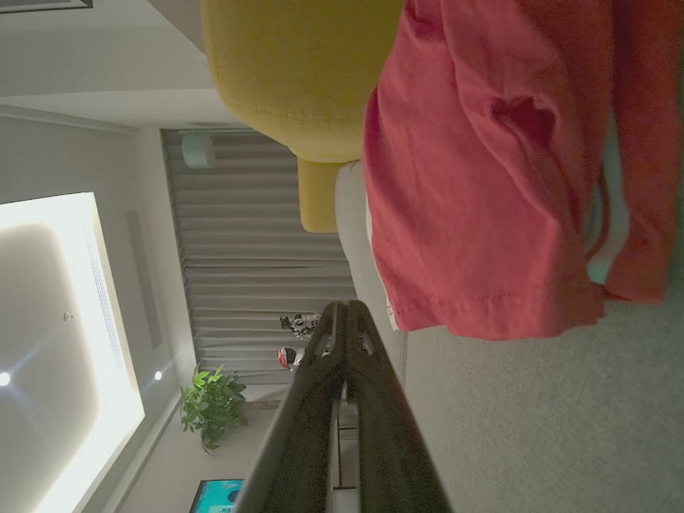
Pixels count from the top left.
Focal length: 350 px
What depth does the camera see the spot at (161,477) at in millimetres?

3044

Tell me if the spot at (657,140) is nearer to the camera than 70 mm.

No.

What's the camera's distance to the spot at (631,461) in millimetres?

131

